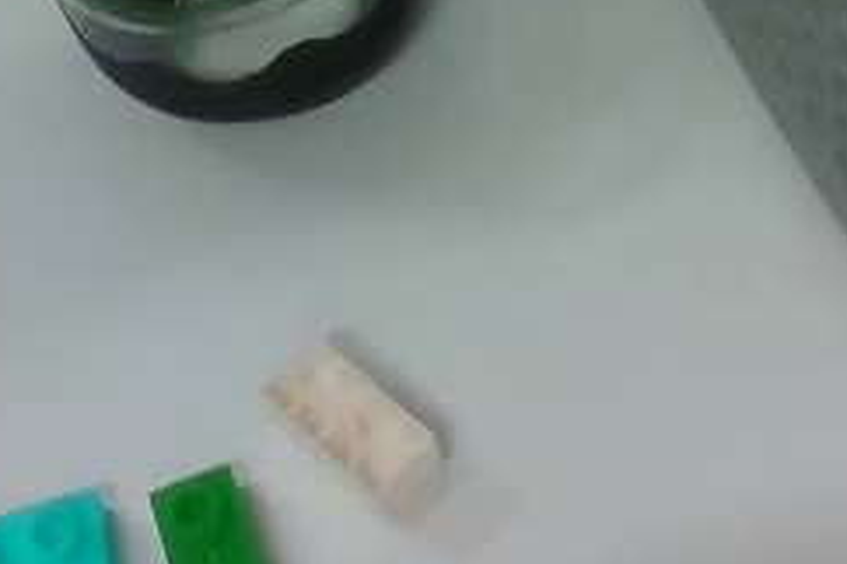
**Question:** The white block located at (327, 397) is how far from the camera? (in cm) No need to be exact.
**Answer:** 39 cm

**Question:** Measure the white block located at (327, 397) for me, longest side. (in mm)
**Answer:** 35 mm

